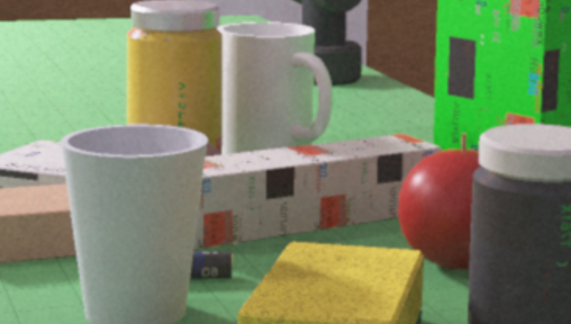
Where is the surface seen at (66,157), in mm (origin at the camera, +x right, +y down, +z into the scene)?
(-103, -3, 683)

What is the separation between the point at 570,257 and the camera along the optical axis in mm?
643

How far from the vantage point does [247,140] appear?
1.013m

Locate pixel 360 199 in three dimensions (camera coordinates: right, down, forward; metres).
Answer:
(0.046, 0.023, 0.867)

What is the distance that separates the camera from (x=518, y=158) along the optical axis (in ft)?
2.090

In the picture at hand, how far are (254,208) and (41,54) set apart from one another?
2.230 ft

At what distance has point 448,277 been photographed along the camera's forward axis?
771 mm

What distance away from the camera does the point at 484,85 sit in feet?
3.232

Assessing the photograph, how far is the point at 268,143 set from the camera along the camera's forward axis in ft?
3.320

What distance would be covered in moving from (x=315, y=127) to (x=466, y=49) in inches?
4.74

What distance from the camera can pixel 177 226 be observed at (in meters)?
0.685

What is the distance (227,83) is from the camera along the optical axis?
101.4cm

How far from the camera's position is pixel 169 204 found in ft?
2.224

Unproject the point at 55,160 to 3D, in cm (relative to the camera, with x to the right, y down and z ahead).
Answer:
(-14.4, -0.1, 91.2)

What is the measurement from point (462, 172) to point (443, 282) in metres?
0.060
